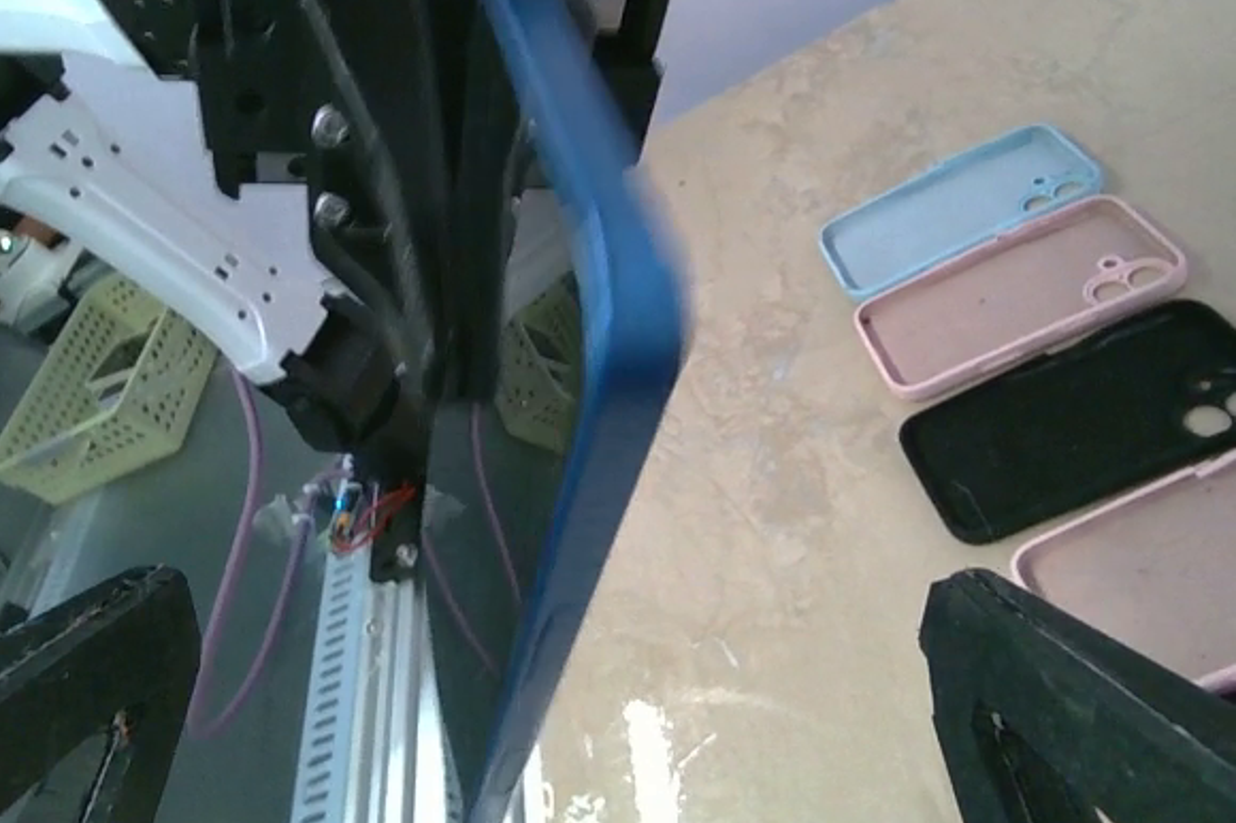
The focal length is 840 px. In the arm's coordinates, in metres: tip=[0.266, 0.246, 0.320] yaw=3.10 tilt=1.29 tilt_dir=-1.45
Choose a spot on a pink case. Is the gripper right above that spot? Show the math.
Pink case: at (1077, 267)
Where the gripper would land: (560, 616)
Error right in the image ~ 0.142 m
Error up in the image ~ 0.294 m
Image right, in the arm's axes = (cos(yaw), sin(yaw)) = (cos(3.10), sin(3.10)) = (-0.999, 0.042)
Image up, in the arm's axes = (-sin(yaw), cos(yaw)) = (-0.042, -0.999)
Move = error right * image right + error up * image up = 0.142 * (-0.999, 0.042) + 0.294 * (-0.042, -0.999) = (-0.154, -0.288) m
Target = tip + move = (0.266, 0.246) + (-0.154, -0.288) = (0.112, -0.042) m
Length of the move = sqrt((-0.154)**2 + (-0.288)**2) = 0.327 m
Lined up (within 0.02 m)? 0.327 >= 0.02, so no
